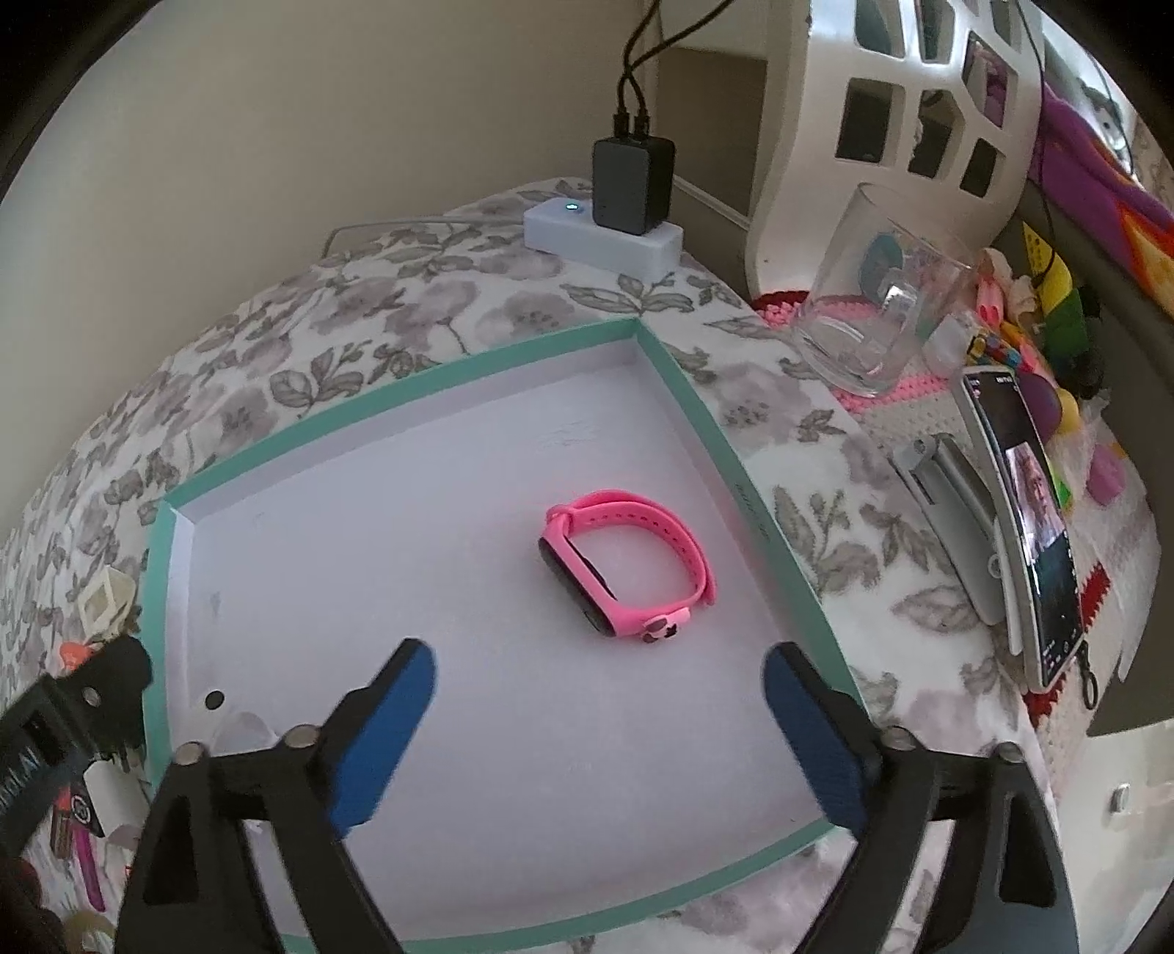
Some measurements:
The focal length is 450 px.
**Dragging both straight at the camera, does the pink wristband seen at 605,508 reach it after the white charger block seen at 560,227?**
no

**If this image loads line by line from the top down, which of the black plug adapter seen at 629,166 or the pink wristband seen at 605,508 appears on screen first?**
the black plug adapter

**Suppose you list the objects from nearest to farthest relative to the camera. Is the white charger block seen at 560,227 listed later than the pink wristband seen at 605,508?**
yes

